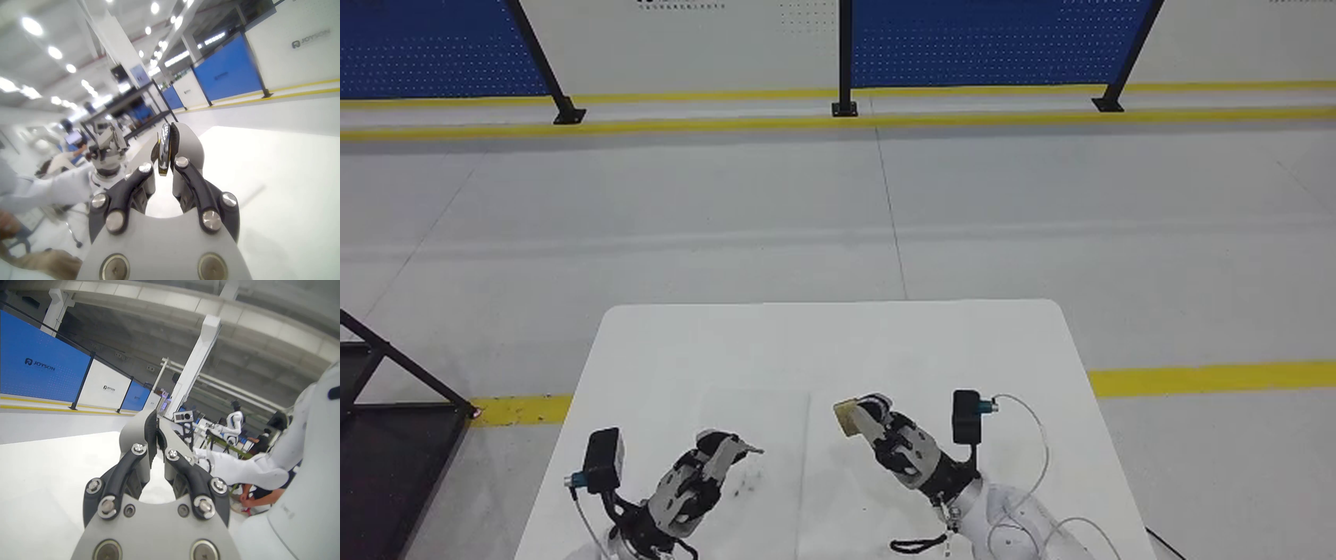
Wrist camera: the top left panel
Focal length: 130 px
Of point (306, 81) and point (176, 58), the more remote from the camera is point (176, 58).
The 3D distance between point (56, 234) and point (176, 58) comes to 21.3 ft.
Point (213, 101) sits 10.4 ft from the camera.
The real-world distance between point (213, 101) and point (95, 57) is approximately 12.9 ft.
The depth of point (250, 47) is 6.0 ft.
Comparing how far point (56, 234) and point (38, 141) are from the camera, the farther is point (38, 141).
